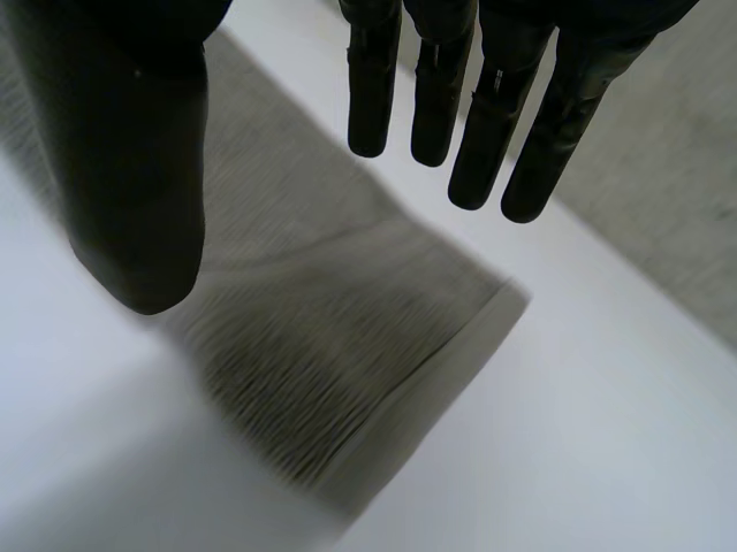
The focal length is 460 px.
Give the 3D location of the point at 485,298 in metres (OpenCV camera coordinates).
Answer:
(0.102, 0.022, 0.383)

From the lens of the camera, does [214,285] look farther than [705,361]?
No

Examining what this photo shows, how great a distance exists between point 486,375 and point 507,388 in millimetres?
18

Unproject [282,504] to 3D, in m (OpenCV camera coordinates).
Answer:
(-0.040, 0.115, 0.223)

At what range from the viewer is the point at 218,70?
43.6 centimetres

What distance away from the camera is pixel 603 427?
34.7 cm

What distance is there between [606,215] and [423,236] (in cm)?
29.9

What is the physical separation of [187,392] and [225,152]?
20.7 cm

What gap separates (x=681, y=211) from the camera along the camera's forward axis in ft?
1.70

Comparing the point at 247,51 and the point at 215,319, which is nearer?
the point at 215,319

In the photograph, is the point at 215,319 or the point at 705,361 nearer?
the point at 215,319

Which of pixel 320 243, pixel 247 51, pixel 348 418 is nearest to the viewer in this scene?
pixel 348 418

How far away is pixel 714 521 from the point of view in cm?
33.7

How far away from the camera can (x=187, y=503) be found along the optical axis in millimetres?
206

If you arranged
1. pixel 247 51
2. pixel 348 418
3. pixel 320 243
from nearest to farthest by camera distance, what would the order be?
pixel 348 418
pixel 320 243
pixel 247 51

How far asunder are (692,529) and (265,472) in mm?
313

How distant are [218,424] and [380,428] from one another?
93 millimetres

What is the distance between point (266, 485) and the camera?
0.740 feet

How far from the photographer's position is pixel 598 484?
31.1 centimetres

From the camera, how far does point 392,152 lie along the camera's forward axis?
47.5 cm

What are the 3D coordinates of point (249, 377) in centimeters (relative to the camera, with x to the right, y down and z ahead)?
(-6.5, 6.0, 25.6)

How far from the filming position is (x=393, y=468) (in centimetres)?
25.7

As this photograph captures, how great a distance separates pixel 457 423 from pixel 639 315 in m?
0.31
